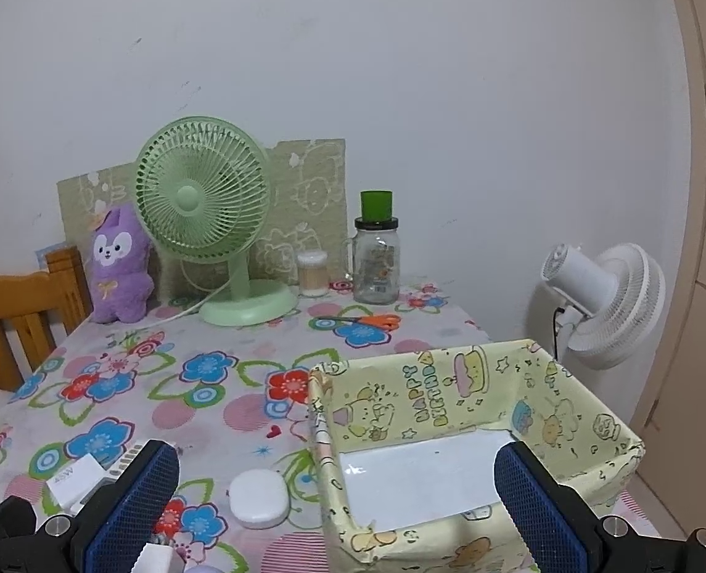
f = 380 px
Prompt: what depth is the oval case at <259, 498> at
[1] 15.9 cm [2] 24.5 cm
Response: 2

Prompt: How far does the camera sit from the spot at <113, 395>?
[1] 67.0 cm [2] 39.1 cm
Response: 2

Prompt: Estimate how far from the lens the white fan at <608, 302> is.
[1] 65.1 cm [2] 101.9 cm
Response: 1

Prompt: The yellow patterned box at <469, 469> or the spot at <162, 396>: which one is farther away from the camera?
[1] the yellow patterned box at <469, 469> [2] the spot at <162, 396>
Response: 2

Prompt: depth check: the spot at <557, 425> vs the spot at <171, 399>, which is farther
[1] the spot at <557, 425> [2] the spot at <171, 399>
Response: 2

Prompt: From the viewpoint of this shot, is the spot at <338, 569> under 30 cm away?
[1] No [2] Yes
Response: 2

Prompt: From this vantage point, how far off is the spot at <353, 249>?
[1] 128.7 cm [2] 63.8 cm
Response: 2

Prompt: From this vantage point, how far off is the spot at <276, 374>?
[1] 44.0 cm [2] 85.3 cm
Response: 1

